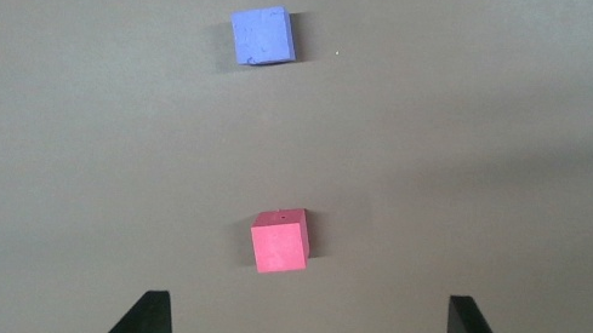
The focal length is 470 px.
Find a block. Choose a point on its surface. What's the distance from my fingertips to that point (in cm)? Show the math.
Where the fingertips would meet: pixel (310, 321), depth ~ 16.4 cm
Block: pixel (280, 236), depth ~ 56.6 cm
Forward = object depth - fingertip depth = 56.6 - 16.4 = 40.2 cm
Right of the fingertips ~ -6.1 cm
Down from the fingertips ~ 4.9 cm
Straight-line distance = sqrt(forward**2 + right**2 + down**2) = sqrt(40.2**2 + (-6.1)**2 + 4.9**2) = 41.0 cm
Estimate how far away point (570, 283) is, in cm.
62.9
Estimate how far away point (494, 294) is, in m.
0.63
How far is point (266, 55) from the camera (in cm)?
53.3
